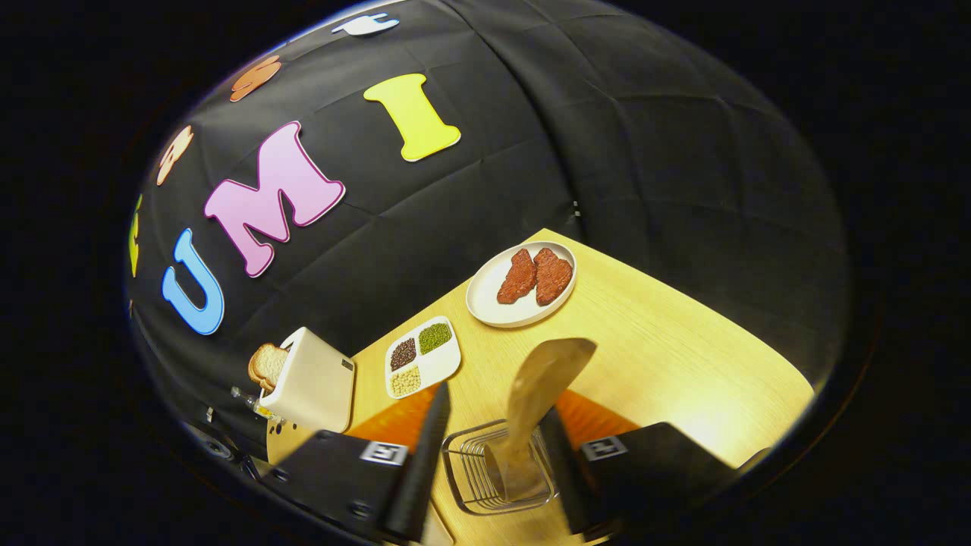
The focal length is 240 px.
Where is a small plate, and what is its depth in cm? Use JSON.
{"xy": [520, 313], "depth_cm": 36.2}
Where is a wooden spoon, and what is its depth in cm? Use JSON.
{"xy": [561, 365], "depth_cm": 9.0}
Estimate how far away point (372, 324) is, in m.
0.600
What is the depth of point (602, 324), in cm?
28.5
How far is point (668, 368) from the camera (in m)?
0.192
